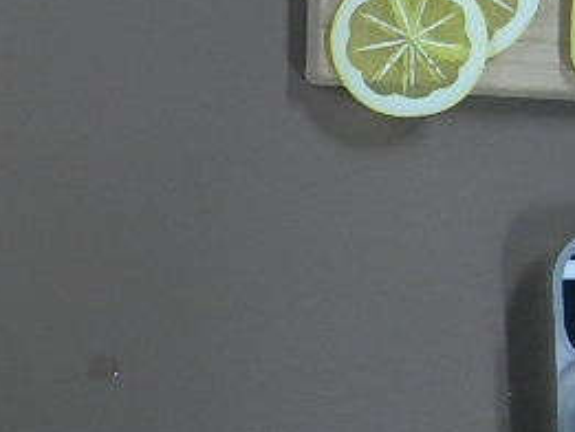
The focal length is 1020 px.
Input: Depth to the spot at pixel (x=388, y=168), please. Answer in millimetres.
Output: roughly 417mm
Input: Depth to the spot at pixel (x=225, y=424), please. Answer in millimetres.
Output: roughly 400mm
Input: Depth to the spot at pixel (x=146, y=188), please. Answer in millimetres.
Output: roughly 393mm
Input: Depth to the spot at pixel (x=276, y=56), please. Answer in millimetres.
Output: roughly 406mm
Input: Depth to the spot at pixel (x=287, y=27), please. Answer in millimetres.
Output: roughly 408mm
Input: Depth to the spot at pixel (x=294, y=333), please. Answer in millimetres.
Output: roughly 407mm
